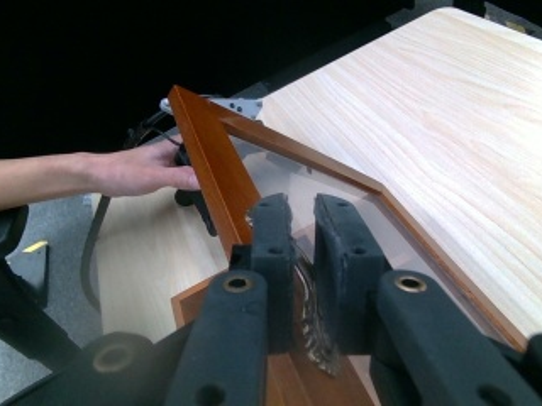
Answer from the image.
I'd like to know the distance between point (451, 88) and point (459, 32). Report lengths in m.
0.125 m.
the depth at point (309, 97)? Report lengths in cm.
51.7 cm.
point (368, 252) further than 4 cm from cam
Yes.
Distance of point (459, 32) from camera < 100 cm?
Yes.
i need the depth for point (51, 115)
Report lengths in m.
0.788 m.
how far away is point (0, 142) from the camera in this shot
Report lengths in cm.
76.4 cm.
